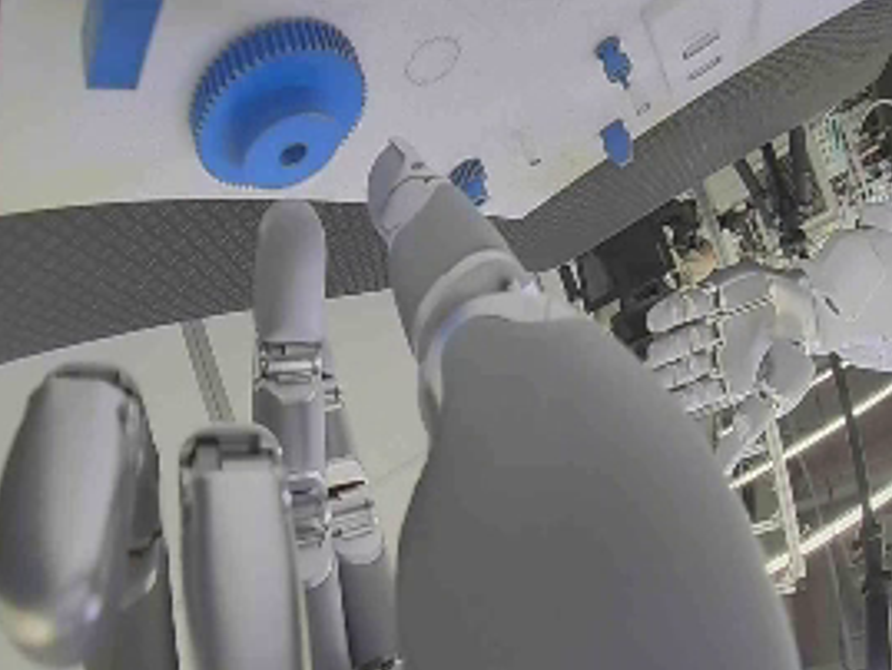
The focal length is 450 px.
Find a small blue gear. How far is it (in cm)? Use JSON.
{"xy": [283, 94], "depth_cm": 11.9}
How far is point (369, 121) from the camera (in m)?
0.18
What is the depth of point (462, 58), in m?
0.17
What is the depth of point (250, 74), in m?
0.11
